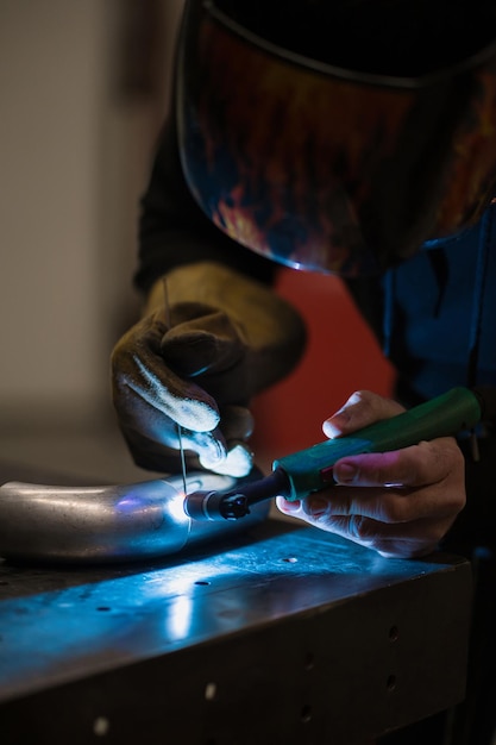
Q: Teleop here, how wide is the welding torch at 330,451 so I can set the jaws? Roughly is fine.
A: 0.03 metres
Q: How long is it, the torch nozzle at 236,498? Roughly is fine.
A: 0.06 metres
